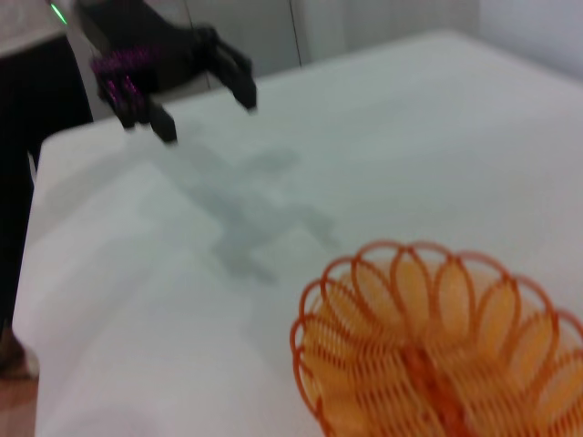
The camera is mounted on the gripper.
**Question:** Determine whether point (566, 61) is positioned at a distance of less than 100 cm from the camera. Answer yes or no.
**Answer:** Yes

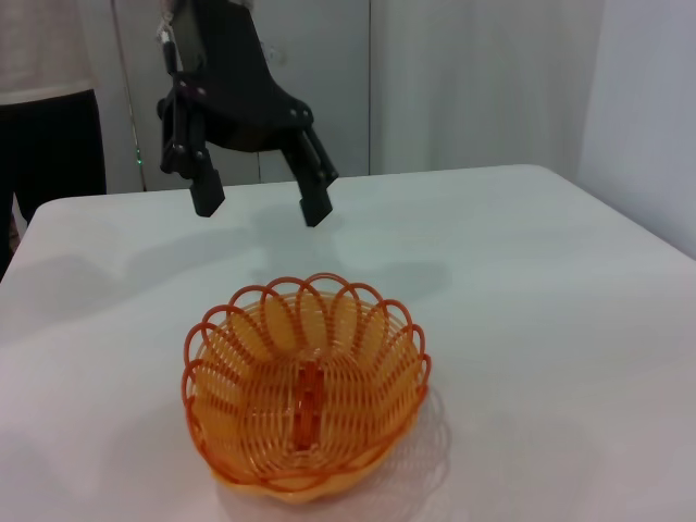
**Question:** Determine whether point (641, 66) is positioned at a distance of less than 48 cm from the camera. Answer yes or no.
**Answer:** No

